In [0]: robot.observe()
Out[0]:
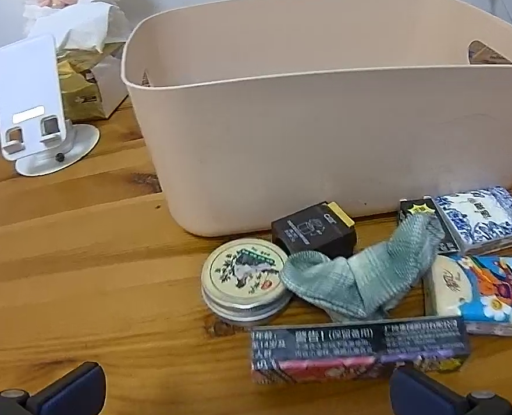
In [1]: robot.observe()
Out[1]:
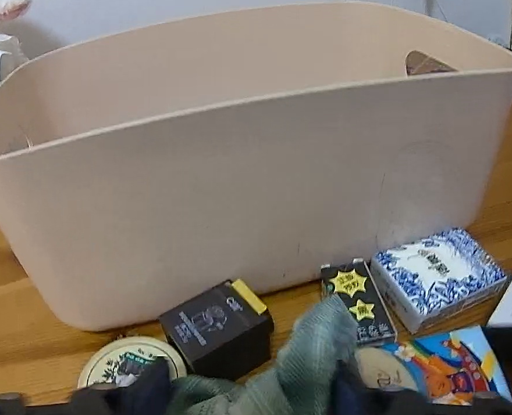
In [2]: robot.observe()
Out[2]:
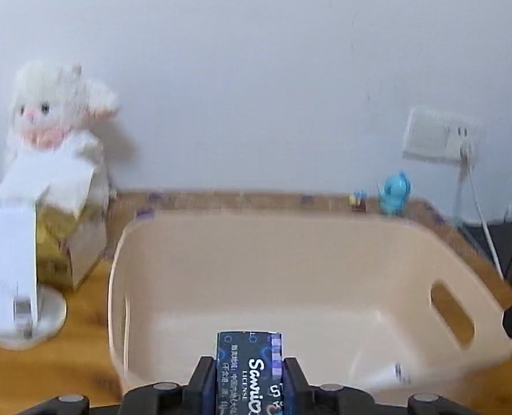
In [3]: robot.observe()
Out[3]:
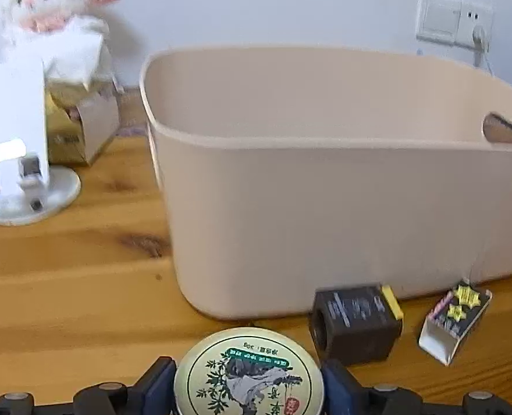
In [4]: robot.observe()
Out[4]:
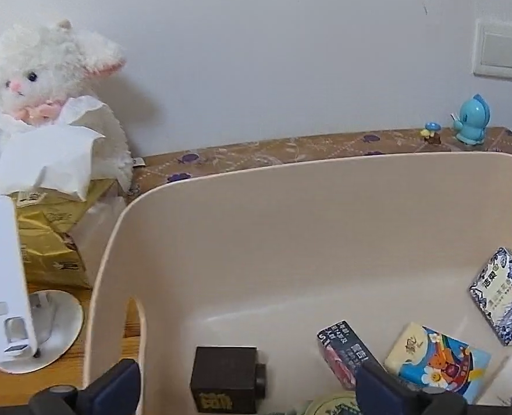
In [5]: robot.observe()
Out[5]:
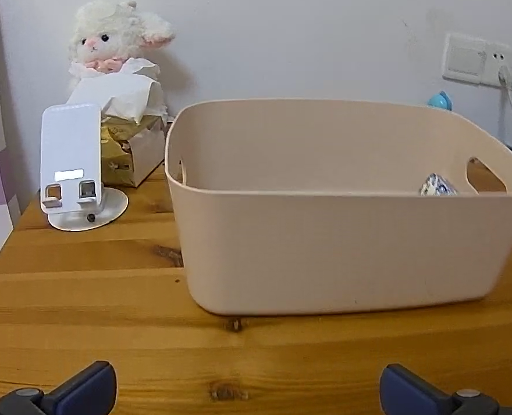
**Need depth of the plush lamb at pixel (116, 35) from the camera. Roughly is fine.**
0.56 metres

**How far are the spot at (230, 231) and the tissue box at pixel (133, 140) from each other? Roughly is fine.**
0.28 metres

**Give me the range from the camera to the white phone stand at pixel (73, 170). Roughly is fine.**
0.42 metres

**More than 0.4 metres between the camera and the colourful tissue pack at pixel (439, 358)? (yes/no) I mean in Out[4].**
no

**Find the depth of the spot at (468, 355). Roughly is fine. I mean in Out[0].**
0.19 metres

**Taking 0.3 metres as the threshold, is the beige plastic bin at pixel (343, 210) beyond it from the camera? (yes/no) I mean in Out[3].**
no

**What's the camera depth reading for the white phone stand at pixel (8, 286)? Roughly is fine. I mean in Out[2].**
0.34 metres

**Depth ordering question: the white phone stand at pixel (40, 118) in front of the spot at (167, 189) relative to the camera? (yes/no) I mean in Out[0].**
no

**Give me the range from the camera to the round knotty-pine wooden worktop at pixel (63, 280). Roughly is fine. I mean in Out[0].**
0.28 metres

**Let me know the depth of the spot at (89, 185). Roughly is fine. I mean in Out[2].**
0.46 metres

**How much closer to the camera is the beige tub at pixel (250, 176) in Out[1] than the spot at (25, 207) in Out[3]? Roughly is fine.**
0.17 metres

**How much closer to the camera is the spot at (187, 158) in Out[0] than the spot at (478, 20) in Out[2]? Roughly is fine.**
0.42 metres

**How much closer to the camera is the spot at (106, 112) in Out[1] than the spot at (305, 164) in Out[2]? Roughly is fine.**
0.40 metres

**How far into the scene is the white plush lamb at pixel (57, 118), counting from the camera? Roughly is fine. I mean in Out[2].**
0.50 metres

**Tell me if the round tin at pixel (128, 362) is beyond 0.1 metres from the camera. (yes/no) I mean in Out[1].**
yes

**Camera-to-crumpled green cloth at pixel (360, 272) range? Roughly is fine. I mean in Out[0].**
0.19 metres

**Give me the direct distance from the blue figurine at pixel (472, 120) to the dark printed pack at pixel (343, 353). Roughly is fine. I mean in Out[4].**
0.44 metres

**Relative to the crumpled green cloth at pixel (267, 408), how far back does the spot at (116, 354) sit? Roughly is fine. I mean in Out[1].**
0.07 metres

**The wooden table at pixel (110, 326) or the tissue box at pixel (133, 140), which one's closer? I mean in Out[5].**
the wooden table

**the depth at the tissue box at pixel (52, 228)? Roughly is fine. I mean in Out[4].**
0.34 metres

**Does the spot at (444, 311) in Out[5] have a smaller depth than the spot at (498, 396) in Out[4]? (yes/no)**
no

